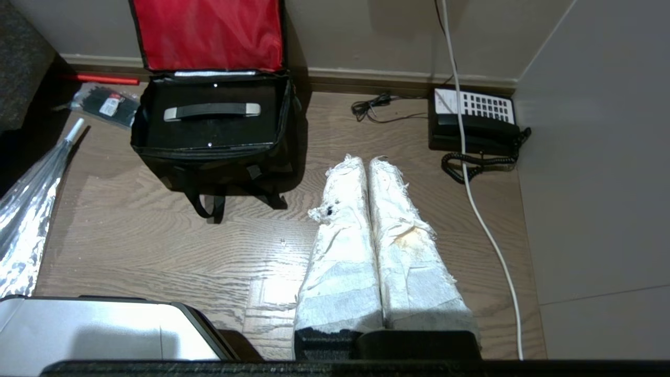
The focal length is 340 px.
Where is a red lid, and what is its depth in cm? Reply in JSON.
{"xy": [199, 34], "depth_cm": 69.6}
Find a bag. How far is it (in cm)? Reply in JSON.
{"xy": [215, 140], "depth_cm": 68.3}
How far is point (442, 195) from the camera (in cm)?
80.7
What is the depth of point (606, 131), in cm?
54.7
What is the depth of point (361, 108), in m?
0.891
